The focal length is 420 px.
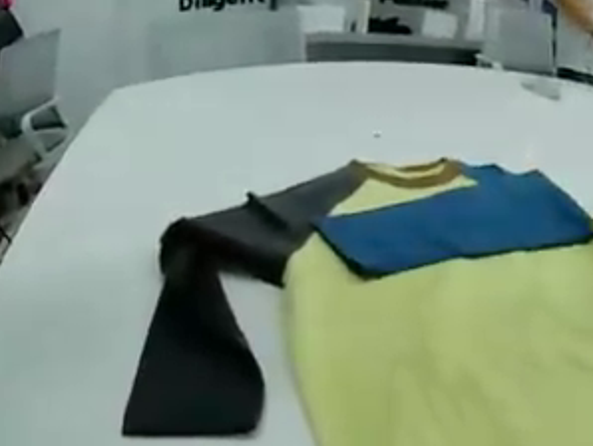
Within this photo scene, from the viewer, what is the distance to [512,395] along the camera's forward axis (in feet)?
0.713

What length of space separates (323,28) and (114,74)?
4.270 feet

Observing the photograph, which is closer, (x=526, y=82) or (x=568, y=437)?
(x=568, y=437)

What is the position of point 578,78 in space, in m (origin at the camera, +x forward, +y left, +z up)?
(1.268, -1.001, 0.599)

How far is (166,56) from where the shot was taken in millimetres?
1074

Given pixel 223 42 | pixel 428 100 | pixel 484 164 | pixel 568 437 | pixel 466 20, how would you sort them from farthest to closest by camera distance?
pixel 466 20
pixel 223 42
pixel 428 100
pixel 484 164
pixel 568 437

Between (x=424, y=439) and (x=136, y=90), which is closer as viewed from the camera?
(x=424, y=439)

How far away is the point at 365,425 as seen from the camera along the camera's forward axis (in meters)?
0.214

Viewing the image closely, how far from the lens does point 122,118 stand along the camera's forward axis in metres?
0.760

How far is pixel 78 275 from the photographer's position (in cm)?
35.1

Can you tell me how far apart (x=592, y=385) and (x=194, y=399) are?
0.261m

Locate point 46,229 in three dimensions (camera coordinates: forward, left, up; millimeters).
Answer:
(429, 292, 6)

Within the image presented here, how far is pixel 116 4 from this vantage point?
7.005 ft

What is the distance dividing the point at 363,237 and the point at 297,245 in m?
0.058

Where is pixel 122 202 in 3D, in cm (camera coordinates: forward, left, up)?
(46.2, 20.3, 3.1)

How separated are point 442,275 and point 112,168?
45.7cm

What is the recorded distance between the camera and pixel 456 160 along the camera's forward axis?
1.652 ft

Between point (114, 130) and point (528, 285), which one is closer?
point (528, 285)

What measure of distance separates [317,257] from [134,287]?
0.507ft

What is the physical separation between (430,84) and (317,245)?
0.715 meters

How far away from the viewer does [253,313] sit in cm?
29.9

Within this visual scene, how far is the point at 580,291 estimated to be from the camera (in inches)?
11.58

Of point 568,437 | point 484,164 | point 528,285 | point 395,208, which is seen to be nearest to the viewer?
point 568,437
